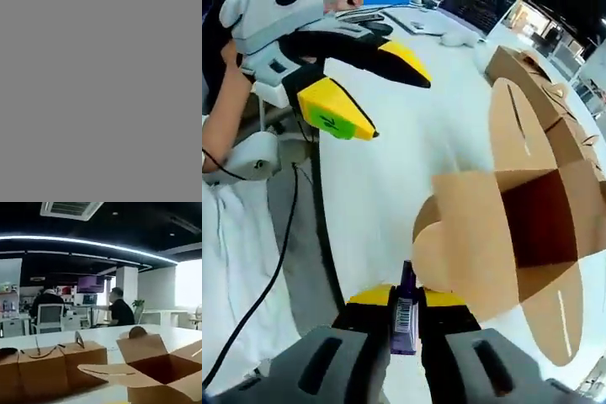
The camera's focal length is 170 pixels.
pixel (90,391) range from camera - 0.33 meters
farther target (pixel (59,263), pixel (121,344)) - pixel (59,263)
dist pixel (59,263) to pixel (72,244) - 1.59 meters
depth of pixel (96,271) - 6.77 meters
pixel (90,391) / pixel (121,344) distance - 0.13 meters
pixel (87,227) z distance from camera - 3.69 meters
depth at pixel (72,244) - 4.80 meters
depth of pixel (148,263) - 5.83 meters
